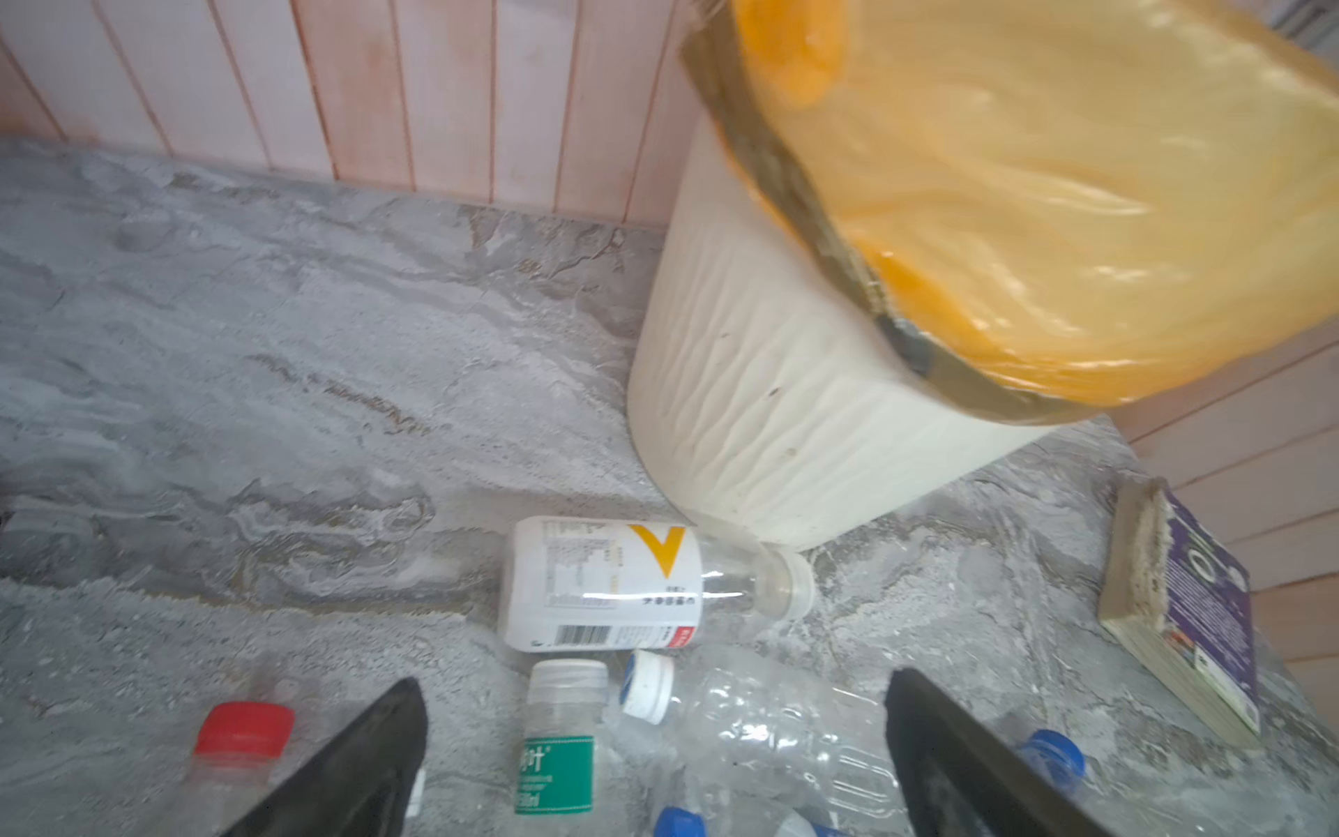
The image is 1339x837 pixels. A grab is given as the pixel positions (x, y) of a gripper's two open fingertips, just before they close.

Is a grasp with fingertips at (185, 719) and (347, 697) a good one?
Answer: Yes

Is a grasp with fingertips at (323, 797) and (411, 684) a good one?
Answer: No

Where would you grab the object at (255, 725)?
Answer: [[239, 796], [284, 679]]

